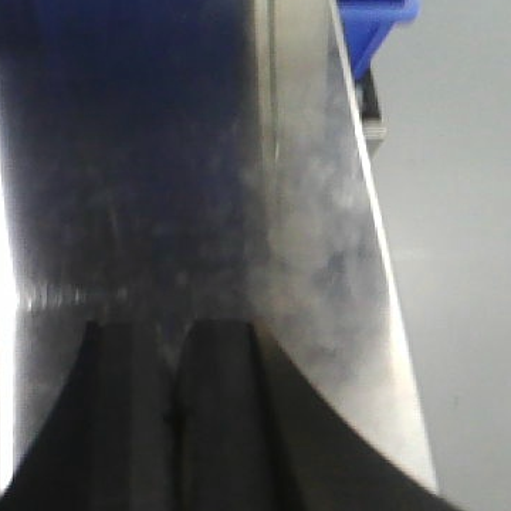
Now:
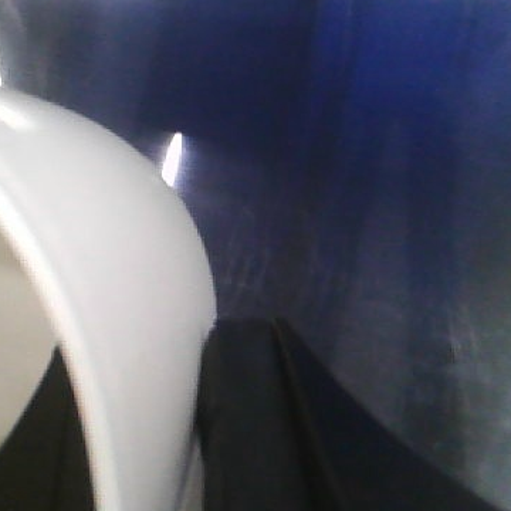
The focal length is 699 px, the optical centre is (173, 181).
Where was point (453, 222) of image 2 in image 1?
[57, 64]
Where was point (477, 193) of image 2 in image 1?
[76, 31]
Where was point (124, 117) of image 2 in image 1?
out of view
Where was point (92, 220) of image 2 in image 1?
out of view
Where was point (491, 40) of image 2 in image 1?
out of view
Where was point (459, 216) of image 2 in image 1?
[62, 57]
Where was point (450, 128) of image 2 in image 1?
out of view
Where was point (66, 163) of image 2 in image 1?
out of view
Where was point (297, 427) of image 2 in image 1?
on the gripper
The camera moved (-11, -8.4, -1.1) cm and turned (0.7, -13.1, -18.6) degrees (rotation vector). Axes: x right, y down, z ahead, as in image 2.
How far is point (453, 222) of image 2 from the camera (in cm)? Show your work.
Match in image 1: (57, 64)
Lens distortion: small
With the camera's turn undone = (57, 64) rotated by (-0.7, 13.1, 18.6) degrees = (257, 68)
Shift in x = 257 − 453 = -196 px
Pixels from centre = 257 − 173 = 84 px
Depth = (focal length × move right − pixels from centre × move ahead) ÷ shift = (699 × (-11) − 84 × (-1.1)) ÷ (-196) = (-7689 − (-92.4)) ÷ (-196) = -7596.6 ÷ (-196) = 38.8 cm
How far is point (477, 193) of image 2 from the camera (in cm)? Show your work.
Match in image 1: (76, 31)
Lens distortion: small
With the camera's turn undone = (76, 31) rotated by (-0.7, 13.1, 18.6) degrees = (285, 42)
Shift in x = 285 − 477 = -192 px
Pixels from centre = 285 − 173 = 112 px
Depth = (focal length × move right − pixels from centre × move ahead) ÷ shift = (699 × (-11) − 112 × (-1.1)) ÷ (-192) = (-7689 − (-123.2)) ÷ (-192) = -7565.8 ÷ (-192) = 39.4 cm
